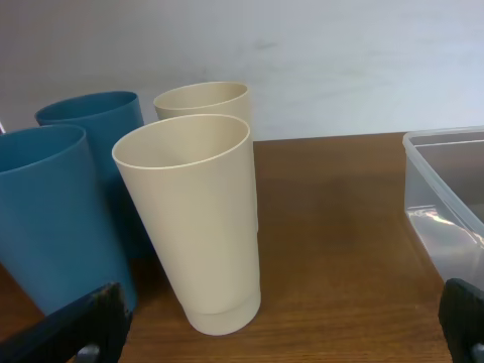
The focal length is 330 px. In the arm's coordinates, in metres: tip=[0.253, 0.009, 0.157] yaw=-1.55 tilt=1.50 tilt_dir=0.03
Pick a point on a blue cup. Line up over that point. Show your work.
Blue cup: pixel (36, 213)
Where the gripper would land: below the image
Offset right in the image ≈ -0.166 m
Offset up in the image ≈ 0.105 m
Image right, in the arm's axes = (cos(yaw), sin(yaw)) = (cos(-1.55), sin(-1.55)) = (0.021, -1.000)
Image up, in the arm's axes = (-sin(yaw), cos(yaw)) = (1.000, 0.021)
Move = offset right × image right + offset up × image up = -0.166 × (0.021, -1.000) + 0.105 × (1.000, 0.021) = (0.102, 0.168) m
New position = tip + move = (0.253, 0.009) + (0.102, 0.168) = (0.355, 0.177) m
Length of the move = √(0.102² + 0.168²) = 0.197 m
Lined up to begin with (within 0.02 m)? 0.197 ≥ 0.02, so no
